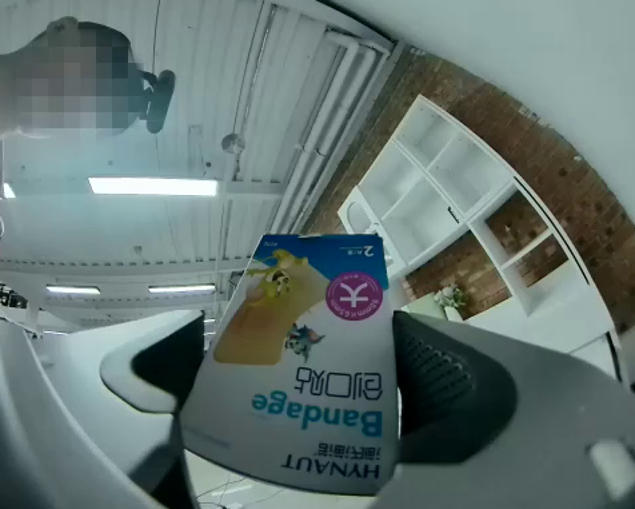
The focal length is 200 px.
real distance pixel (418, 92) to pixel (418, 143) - 0.441 meters
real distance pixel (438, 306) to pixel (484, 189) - 0.746 meters
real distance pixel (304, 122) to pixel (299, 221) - 1.299 meters
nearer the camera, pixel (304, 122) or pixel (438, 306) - pixel (438, 306)
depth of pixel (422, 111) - 0.958 meters
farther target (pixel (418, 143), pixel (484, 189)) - pixel (418, 143)
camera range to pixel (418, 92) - 1.140 meters
